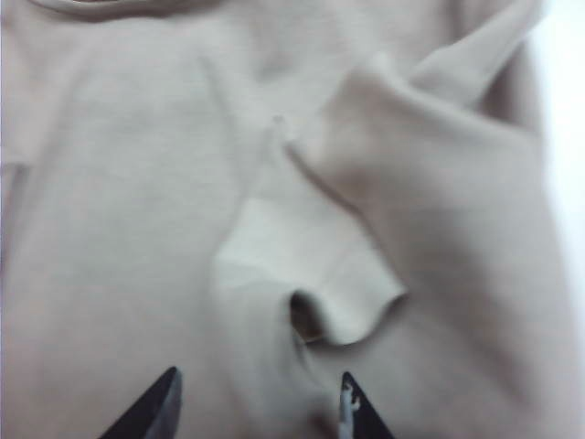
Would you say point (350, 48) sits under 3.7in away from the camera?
No
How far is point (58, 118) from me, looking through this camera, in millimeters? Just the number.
225
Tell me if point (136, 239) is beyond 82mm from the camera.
Yes
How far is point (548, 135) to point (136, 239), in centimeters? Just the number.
17.9
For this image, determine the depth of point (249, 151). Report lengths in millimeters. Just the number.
188
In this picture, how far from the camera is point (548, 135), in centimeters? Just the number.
14.1
